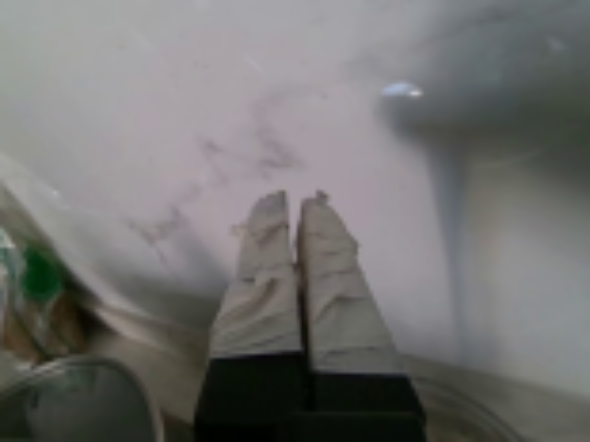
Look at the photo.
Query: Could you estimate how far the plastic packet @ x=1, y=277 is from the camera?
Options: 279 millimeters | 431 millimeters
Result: 431 millimeters
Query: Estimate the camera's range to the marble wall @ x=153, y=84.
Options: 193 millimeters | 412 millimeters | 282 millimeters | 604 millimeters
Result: 193 millimeters
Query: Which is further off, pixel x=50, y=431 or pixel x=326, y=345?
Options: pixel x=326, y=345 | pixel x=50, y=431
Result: pixel x=50, y=431
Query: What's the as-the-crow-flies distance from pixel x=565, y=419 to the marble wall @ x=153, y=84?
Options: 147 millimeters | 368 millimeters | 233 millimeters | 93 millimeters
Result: 233 millimeters
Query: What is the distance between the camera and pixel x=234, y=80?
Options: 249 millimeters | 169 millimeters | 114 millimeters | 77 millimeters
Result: 169 millimeters
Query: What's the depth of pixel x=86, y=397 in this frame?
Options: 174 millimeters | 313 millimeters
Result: 313 millimeters
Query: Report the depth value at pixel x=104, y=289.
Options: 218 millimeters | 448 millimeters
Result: 448 millimeters
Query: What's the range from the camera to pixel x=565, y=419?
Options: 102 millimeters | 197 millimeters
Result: 197 millimeters
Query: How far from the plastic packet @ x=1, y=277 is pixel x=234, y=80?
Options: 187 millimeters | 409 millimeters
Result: 409 millimeters
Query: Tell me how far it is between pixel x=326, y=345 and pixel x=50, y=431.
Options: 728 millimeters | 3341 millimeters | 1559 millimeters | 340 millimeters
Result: 340 millimeters
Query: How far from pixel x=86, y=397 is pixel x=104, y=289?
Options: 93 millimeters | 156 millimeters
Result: 156 millimeters
